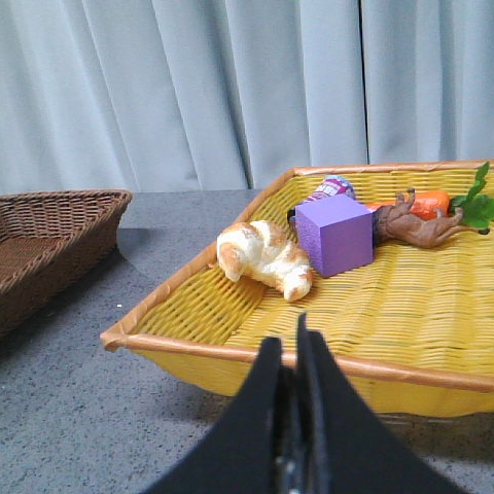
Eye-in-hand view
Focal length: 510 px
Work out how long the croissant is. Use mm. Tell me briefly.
My estimate is 95 mm.
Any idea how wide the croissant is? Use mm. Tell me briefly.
I'd say 56 mm.
